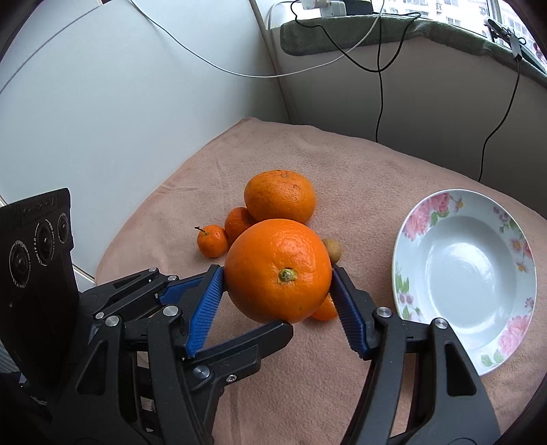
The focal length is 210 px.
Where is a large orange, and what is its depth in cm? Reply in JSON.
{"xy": [278, 272], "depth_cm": 9.2}
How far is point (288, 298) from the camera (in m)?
0.09
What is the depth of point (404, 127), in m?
0.33
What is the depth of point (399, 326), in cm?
6.2
